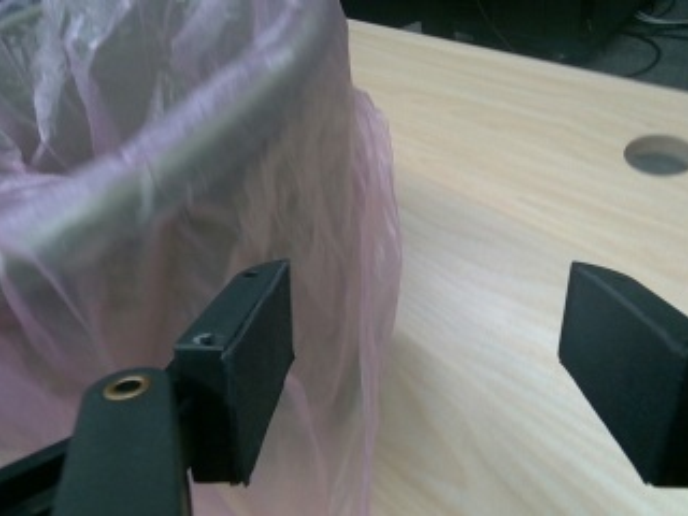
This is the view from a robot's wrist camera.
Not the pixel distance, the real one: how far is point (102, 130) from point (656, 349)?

26.9 cm

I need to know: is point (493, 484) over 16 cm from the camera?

Yes

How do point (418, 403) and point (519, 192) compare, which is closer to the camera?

Point (418, 403)

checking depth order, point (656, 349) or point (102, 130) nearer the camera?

Point (656, 349)

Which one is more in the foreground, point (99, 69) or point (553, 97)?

Point (99, 69)

